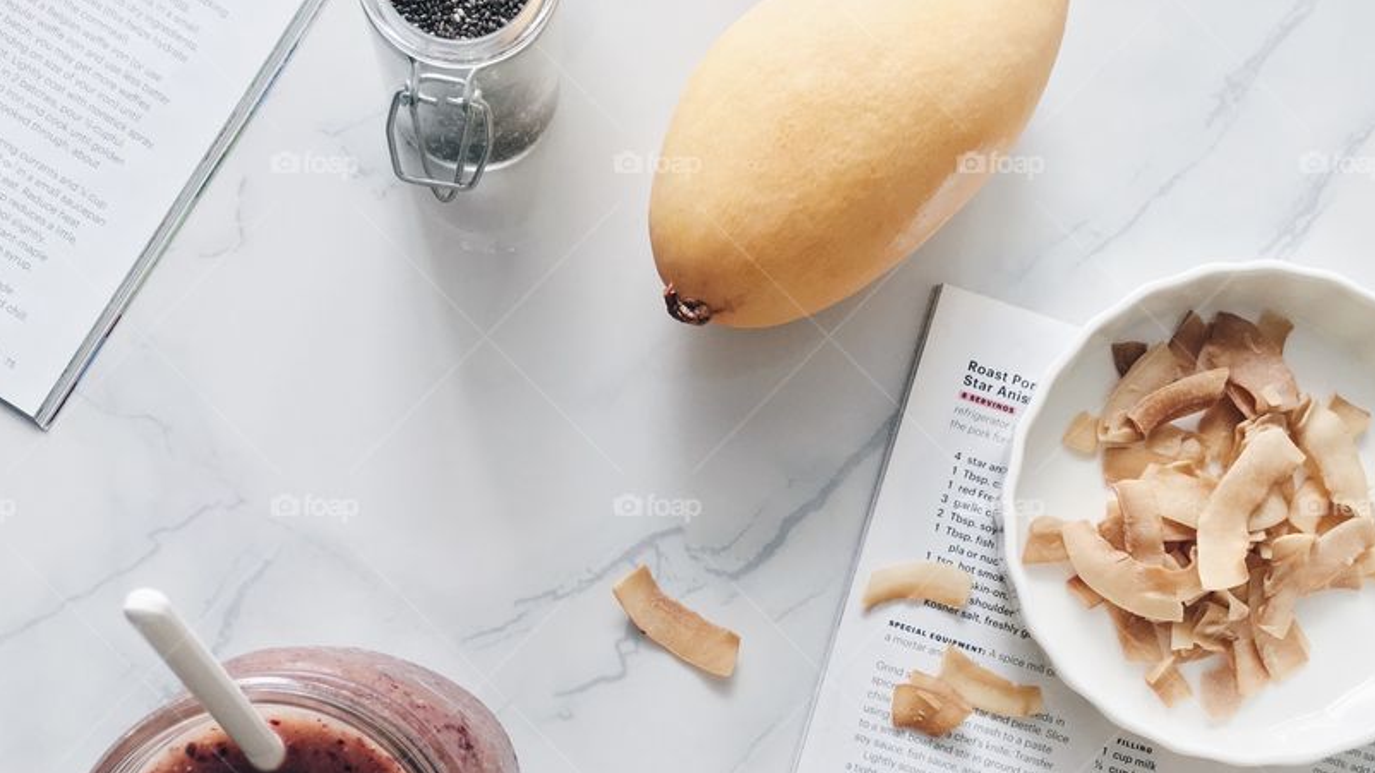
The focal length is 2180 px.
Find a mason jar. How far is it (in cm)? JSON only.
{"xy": [424, 761], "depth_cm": 39.8}
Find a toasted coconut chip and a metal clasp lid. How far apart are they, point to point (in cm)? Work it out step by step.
Toasted coconut chip: pixel (1240, 506), depth ≈ 45.2 cm
Metal clasp lid: pixel (467, 132), depth ≈ 44.2 cm
Difference across the image ≈ 17.6 cm
Depth difference = 45.2 - 44.2 = 1.0 cm
Straight-line distance = sqrt(difference across the image^2 + depth difference^2) = sqrt(17.6^2 + 1.0^2) = 17.6 cm
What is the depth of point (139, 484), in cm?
47.8
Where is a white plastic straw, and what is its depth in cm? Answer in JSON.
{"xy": [204, 677], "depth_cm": 35.8}
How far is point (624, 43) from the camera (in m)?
0.473
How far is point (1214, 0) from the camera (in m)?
0.474
